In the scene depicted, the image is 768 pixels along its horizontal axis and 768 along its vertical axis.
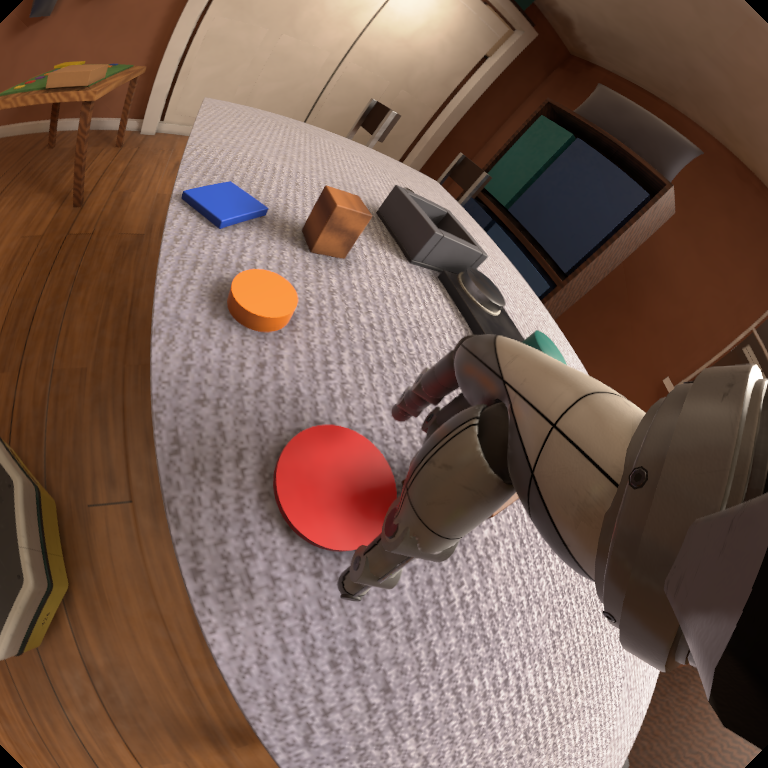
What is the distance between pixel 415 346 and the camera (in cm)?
35.3

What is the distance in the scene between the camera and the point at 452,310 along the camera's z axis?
0.460 metres

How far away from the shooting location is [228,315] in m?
0.236

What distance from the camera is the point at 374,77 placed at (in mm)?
1902

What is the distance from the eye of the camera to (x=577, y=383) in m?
0.069

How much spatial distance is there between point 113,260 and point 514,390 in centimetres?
153.5

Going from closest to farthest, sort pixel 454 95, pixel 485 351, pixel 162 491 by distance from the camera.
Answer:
pixel 485 351 → pixel 162 491 → pixel 454 95

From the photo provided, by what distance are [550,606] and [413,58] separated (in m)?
3.547

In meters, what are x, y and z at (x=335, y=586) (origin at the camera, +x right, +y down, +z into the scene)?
(-0.030, 0.127, 0.169)

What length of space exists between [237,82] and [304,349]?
9.654 ft

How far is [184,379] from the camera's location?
0.187 m

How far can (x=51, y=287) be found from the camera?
694mm

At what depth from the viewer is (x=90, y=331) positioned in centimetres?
75.4

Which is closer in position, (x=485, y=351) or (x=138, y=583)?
(x=485, y=351)

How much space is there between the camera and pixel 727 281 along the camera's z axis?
1380 millimetres

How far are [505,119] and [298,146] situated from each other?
3834 mm

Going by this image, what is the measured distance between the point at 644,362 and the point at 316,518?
9.803 feet

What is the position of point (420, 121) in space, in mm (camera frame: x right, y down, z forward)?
(376, -2701, 2470)

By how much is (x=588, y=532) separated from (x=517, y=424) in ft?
0.107

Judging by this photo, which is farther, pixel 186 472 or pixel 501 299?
pixel 501 299

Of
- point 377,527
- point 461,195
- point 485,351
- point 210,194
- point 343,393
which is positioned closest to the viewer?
point 485,351

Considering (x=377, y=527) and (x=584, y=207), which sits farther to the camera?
(x=584, y=207)

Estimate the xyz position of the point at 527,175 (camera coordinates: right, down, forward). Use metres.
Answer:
(0.899, -1.306, 1.548)
